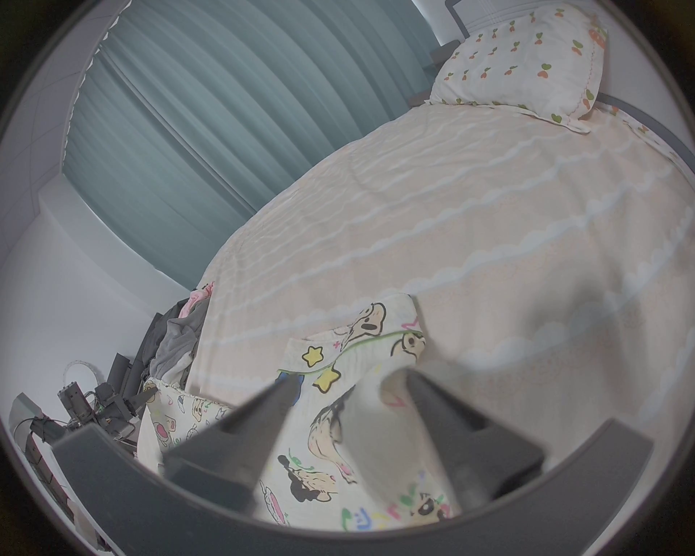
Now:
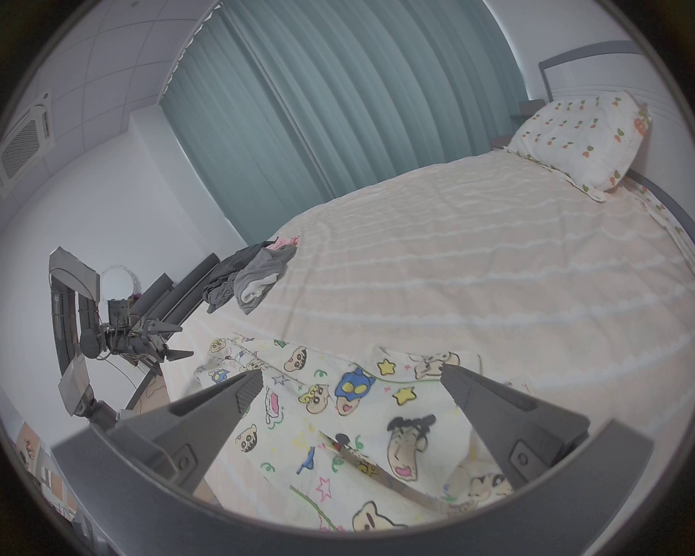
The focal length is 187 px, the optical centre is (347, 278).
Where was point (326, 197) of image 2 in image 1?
[246, 216]
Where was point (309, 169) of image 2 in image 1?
[220, 191]
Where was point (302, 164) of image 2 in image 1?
[211, 188]
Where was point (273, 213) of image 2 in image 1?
[202, 249]
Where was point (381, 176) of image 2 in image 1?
[297, 175]
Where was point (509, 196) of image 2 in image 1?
[455, 153]
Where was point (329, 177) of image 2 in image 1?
[243, 193]
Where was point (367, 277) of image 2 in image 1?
[263, 366]
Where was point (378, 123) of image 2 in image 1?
[278, 117]
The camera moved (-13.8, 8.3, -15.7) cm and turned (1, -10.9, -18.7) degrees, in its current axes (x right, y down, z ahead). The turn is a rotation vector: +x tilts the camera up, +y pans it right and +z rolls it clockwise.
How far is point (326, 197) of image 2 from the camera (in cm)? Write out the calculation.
Same point in image 1: (246, 216)
Lens distortion: too large to triangulate
Estimated depth ≈ 163.8 cm
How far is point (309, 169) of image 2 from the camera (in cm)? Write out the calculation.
Same point in image 1: (220, 191)
Lens distortion: too large to triangulate
Estimated depth ≈ 148.7 cm
